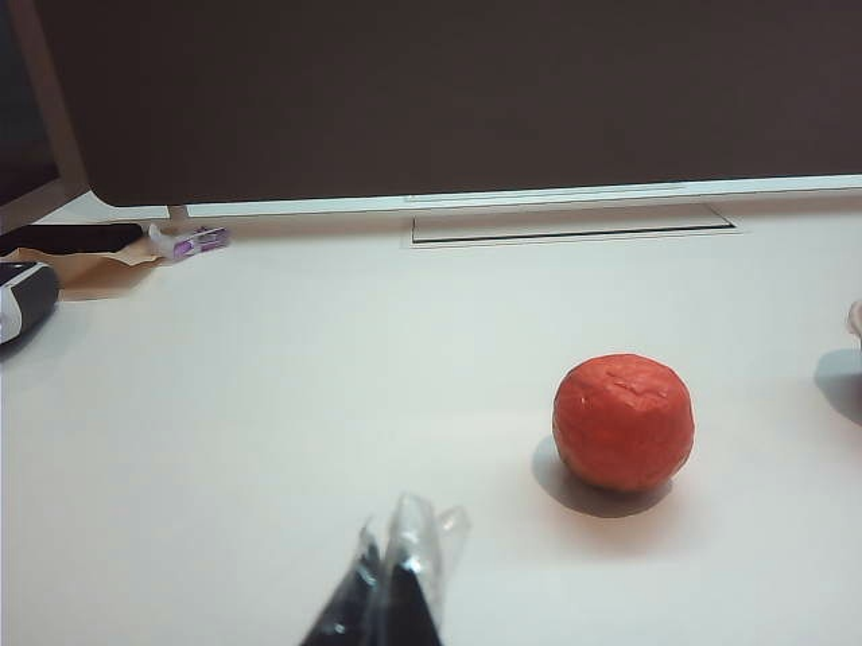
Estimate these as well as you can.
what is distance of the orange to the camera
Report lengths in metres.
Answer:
0.299 meters
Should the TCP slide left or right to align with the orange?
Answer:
Right
